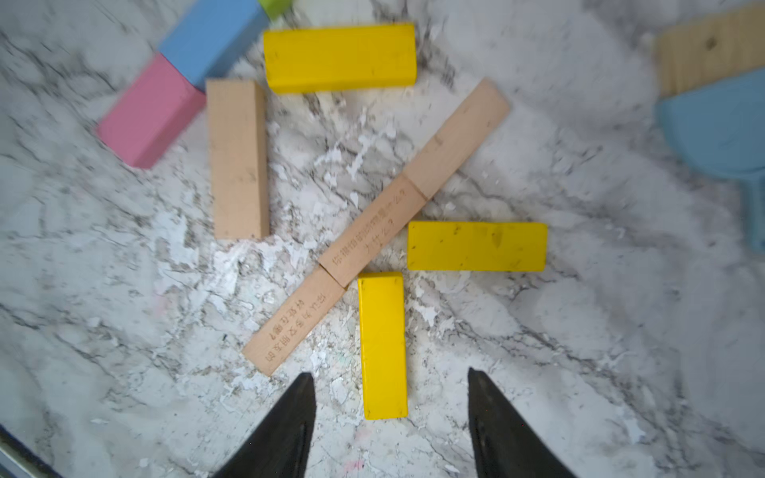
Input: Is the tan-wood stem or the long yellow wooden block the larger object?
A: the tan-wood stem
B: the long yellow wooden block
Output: A
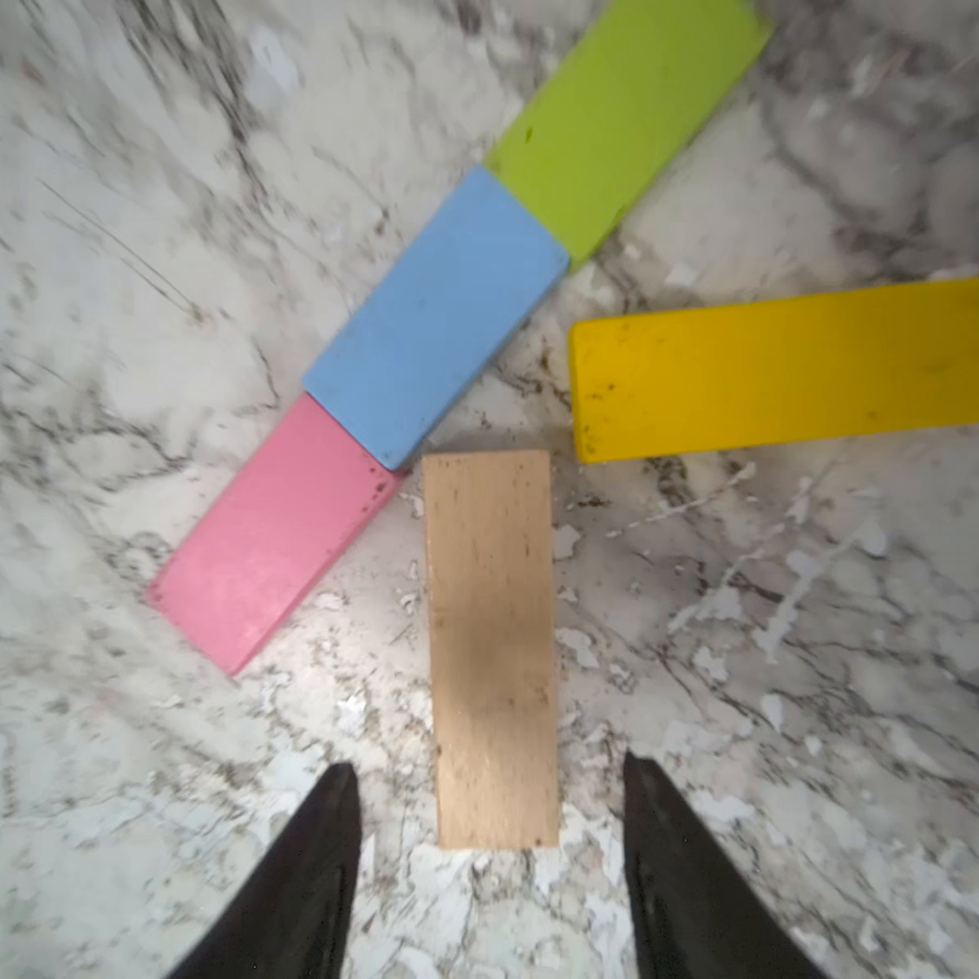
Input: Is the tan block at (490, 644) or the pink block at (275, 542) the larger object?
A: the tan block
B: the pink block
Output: A
